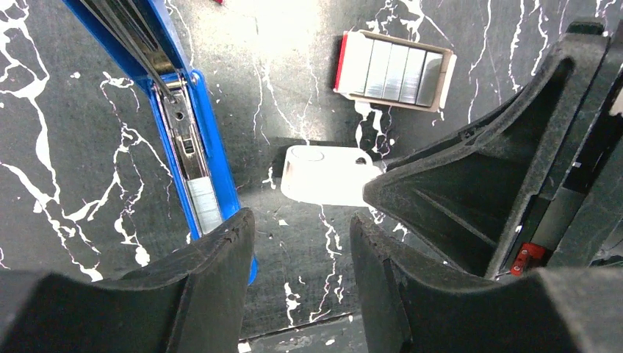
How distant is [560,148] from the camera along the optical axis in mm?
100

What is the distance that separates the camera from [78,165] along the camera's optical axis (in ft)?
0.612

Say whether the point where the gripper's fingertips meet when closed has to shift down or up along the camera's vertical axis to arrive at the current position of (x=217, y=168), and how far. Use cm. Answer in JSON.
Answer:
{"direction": "up", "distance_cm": 2.4}

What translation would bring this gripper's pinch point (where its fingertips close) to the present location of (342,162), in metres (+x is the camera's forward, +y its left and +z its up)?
(0.051, -0.026, 0.029)

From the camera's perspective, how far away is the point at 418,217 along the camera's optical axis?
0.168 m

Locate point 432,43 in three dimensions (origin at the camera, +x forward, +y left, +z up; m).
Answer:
(0.215, -0.086, 0.093)

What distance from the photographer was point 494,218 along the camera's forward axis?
0.448ft

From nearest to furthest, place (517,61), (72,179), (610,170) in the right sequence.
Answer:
(610,170), (72,179), (517,61)

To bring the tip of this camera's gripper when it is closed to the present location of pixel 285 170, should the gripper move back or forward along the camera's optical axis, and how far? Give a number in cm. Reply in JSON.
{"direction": "forward", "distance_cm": 4.7}

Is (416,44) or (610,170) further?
(416,44)

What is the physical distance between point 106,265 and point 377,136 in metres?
0.205

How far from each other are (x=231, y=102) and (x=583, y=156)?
0.559 ft

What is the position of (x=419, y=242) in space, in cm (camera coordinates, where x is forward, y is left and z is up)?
(26.7, -9.6, -5.3)

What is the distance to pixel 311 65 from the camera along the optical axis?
201mm

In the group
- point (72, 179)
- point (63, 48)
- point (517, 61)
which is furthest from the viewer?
point (517, 61)

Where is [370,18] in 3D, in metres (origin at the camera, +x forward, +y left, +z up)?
(0.200, -0.041, 0.102)

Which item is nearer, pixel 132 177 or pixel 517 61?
pixel 132 177

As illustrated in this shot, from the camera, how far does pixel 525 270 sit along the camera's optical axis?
0.128 metres

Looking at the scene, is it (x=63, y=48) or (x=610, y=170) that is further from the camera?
(x=63, y=48)

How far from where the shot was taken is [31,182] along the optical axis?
183 mm

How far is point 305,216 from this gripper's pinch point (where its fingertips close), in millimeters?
85

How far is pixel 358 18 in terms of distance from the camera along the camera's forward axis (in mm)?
198

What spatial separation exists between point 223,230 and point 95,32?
0.258 ft

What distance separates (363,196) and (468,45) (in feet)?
0.446

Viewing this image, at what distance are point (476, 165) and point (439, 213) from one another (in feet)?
0.108

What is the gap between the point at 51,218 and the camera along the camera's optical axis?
0.192 metres

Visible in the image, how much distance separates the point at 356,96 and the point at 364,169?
49 mm
